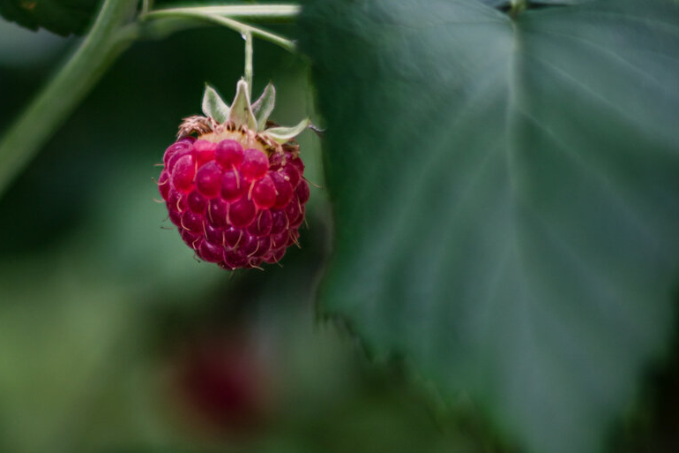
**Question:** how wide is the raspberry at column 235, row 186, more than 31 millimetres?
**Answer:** no

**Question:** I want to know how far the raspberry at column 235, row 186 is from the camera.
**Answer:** approximately 14.0 centimetres

